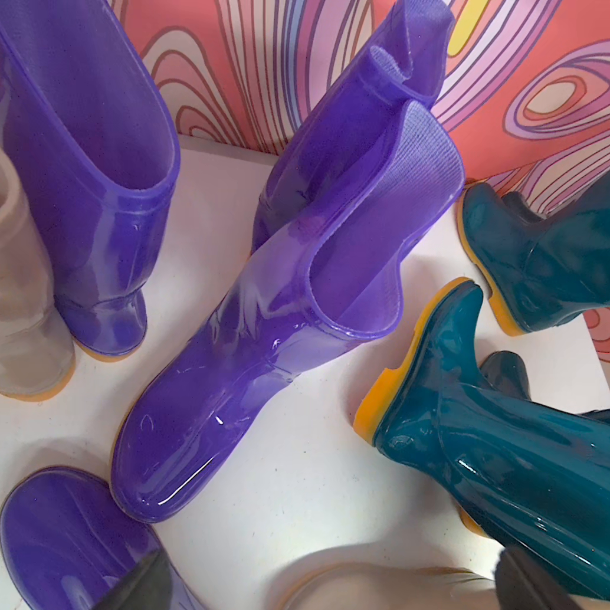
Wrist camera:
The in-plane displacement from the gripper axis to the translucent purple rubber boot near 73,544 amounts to 17.8 cm left and 14.7 cm down.
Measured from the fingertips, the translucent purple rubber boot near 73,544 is 26.1 cm away.
